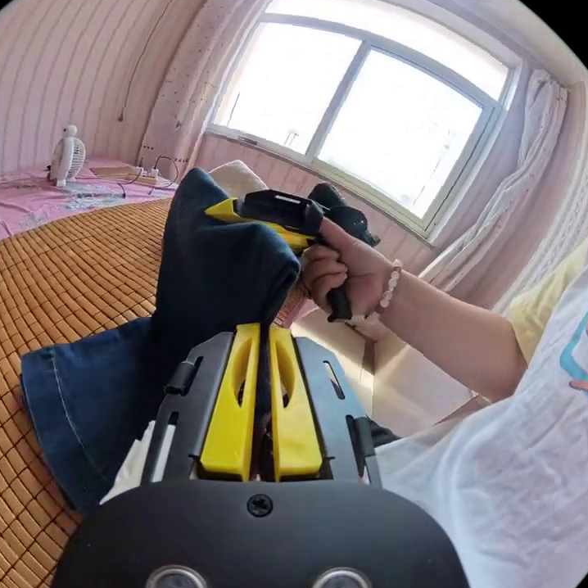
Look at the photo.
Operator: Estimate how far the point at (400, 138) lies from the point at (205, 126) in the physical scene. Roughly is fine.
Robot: Best guess: 1.6 m.
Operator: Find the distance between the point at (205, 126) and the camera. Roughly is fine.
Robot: The camera is 1.6 m from the point at (205, 126).
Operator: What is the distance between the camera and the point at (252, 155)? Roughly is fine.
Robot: It's roughly 1.8 m from the lens.
